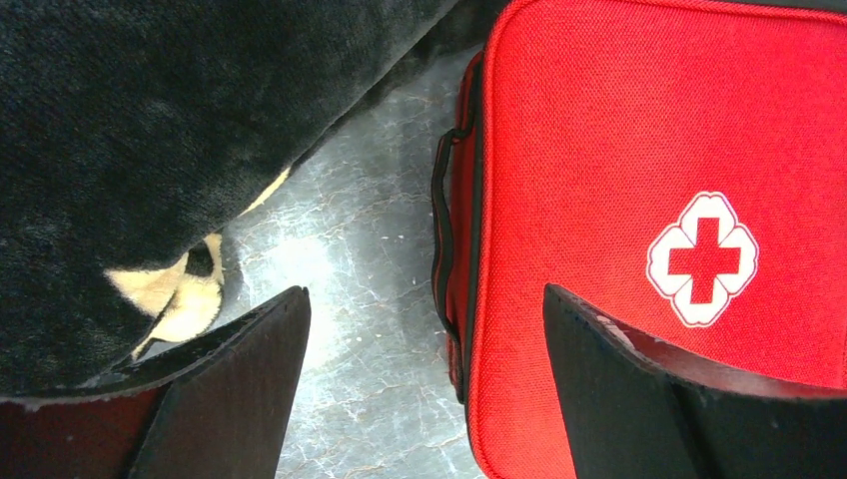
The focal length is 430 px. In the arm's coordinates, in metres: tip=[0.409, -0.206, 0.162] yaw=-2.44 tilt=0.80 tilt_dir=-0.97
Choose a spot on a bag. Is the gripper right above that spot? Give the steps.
Bag: pixel (645, 142)
Spot straight below the gripper: (403, 250)
Error right in the picture ≈ 0.108 m
Error up in the picture ≈ 0.060 m
Picture right, in the arm's axes = (cos(yaw), sin(yaw)) = (cos(-2.44), sin(-2.44)) = (-0.764, -0.645)
Picture up, in the arm's axes = (-sin(yaw), cos(yaw)) = (0.645, -0.764)
Move = error right * picture right + error up * picture up = 0.108 * (-0.764, -0.645) + 0.060 * (0.645, -0.764) = (-0.044, -0.115) m
New position = tip + move = (0.409, -0.206) + (-0.044, -0.115) = (0.365, -0.321) m
Length of the move = sqrt((-0.044)^2 + (-0.115)^2) = 0.123 m
Lined up (within 0.02 m)? 0.123 >= 0.02, so no
